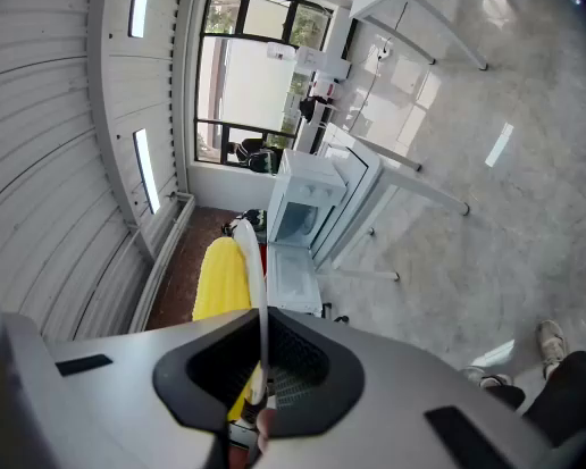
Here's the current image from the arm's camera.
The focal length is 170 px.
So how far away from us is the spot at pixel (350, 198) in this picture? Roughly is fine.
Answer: Estimated at 69 cm.
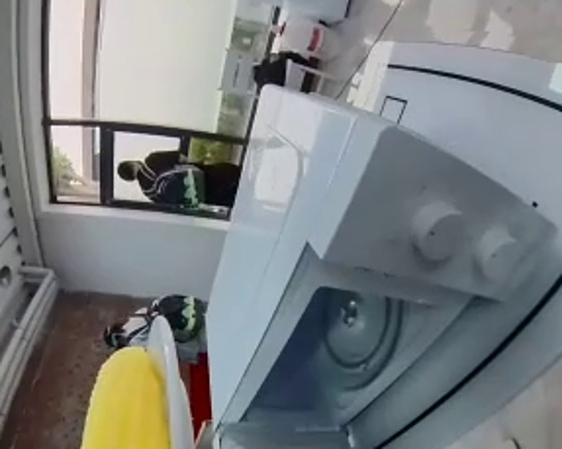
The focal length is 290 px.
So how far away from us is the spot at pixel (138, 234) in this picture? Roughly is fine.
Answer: Estimated at 327 cm.
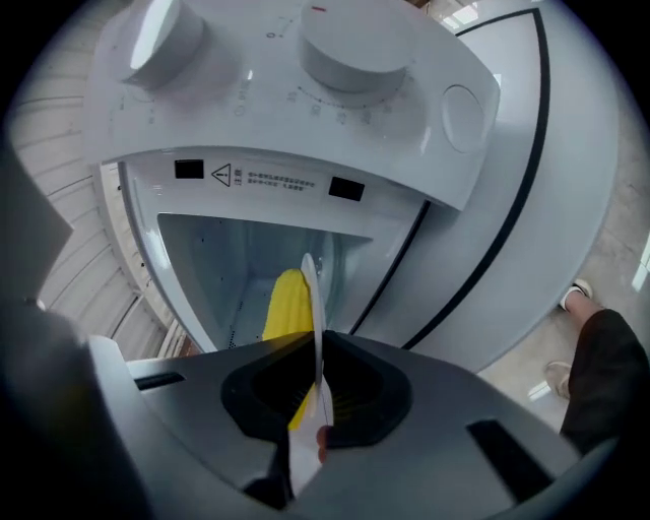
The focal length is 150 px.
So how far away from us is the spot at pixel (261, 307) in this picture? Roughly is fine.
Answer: Estimated at 35 cm.
